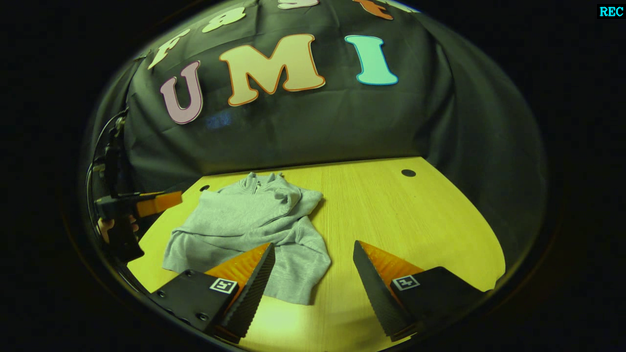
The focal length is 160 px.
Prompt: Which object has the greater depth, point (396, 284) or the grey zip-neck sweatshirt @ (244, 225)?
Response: grey zip-neck sweatshirt @ (244, 225)

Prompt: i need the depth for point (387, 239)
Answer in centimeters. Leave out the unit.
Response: 27.9

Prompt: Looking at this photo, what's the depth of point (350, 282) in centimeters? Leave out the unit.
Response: 21.1

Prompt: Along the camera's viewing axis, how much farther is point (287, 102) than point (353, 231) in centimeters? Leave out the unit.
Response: 19.3

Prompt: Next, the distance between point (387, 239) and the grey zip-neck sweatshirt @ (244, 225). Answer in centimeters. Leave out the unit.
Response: 32.5

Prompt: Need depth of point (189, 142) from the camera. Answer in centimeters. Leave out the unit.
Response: 55.8

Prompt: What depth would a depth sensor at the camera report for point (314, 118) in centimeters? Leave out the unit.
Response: 54.3

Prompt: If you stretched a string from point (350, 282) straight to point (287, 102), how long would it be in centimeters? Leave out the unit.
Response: 62.6

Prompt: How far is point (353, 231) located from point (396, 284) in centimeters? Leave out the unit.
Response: 26.8

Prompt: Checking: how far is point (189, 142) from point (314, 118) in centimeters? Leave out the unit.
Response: 60.2

